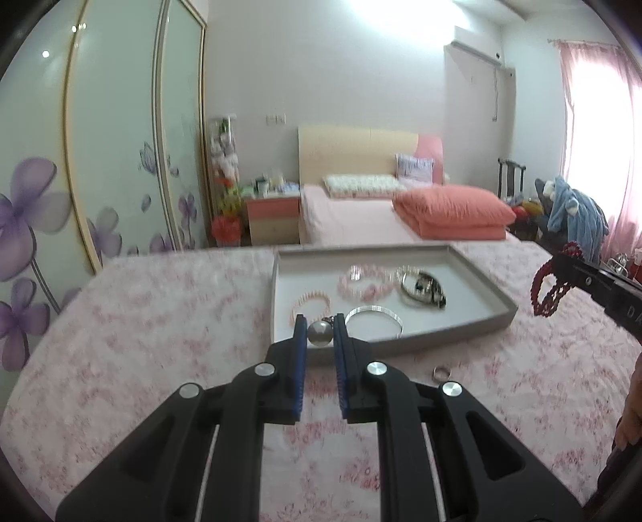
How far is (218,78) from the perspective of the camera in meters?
1.64

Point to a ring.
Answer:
(440,372)

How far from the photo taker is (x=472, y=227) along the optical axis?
3.997 feet

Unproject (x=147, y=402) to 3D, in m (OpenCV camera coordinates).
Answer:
(-0.177, 0.144, 0.176)

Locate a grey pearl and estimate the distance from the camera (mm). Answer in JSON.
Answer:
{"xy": [319, 333], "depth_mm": 119}

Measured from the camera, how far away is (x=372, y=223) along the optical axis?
1.44 m

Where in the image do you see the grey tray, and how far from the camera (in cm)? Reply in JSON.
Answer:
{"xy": [462, 330], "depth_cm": 24.3}

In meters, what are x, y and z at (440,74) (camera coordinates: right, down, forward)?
(1.272, -1.978, 1.802)

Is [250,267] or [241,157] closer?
[250,267]

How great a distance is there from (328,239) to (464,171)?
216.5 cm

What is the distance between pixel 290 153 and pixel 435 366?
7.222ft

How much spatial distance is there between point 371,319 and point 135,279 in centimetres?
42.1

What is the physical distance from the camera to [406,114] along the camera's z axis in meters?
2.02

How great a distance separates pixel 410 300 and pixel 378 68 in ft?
7.92

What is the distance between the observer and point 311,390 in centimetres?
21.4

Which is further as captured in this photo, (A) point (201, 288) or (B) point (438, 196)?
(B) point (438, 196)

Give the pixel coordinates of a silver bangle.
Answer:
(374,309)

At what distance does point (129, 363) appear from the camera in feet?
0.70

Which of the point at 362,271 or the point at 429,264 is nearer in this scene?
the point at 362,271

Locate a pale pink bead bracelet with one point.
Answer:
(361,283)

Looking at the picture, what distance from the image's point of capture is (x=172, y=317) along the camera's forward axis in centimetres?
29.3

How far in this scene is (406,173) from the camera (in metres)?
2.11
